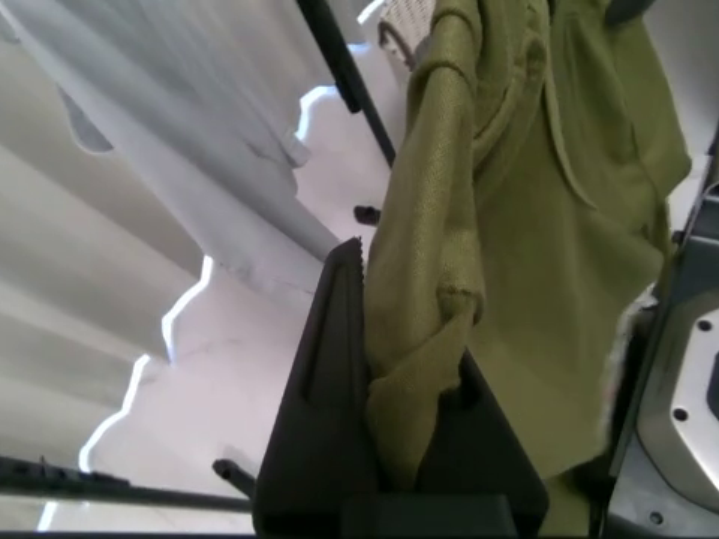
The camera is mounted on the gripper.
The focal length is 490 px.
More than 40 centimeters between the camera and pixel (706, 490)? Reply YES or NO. NO
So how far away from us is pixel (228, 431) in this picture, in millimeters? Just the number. 1172
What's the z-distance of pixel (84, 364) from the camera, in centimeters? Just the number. 119.8
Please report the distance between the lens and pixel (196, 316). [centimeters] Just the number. 137.2
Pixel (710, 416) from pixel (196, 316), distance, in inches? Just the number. 50.0
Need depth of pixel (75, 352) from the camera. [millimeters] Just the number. 1168
